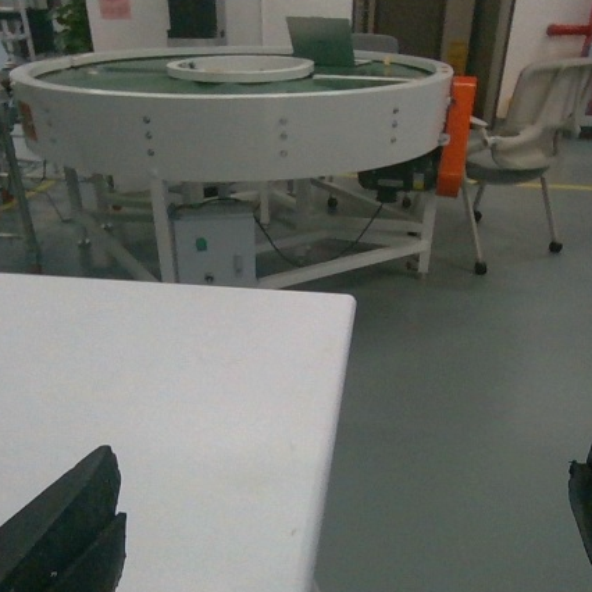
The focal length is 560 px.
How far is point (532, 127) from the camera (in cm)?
226.6
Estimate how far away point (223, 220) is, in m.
1.76
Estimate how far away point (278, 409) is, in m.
0.52
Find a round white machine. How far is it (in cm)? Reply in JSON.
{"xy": [135, 111], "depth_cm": 156.8}
